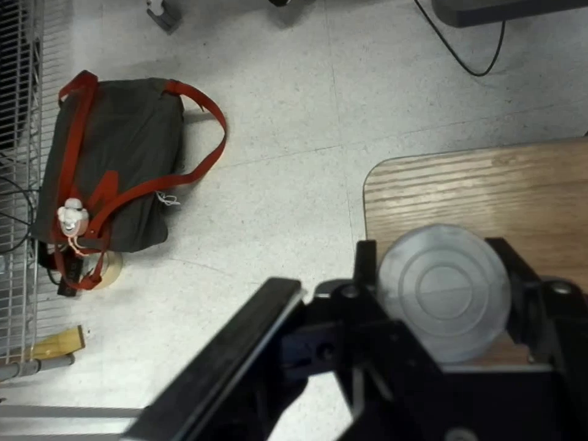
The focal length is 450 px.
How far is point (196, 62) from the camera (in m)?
1.095
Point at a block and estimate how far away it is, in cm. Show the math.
Pixel: (444, 294)
Endpoints: (398, 239), (497, 336)
Size in pixels = sqrt((497 - 398)^2 + (336 - 239)^2) = 139 px
Real size ≈ 4.4 cm
Depth = focal length * real size / size in pixels = 450 * 4.4 / 139 = 14.2 cm
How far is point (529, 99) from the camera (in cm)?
89.8
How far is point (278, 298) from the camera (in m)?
0.117
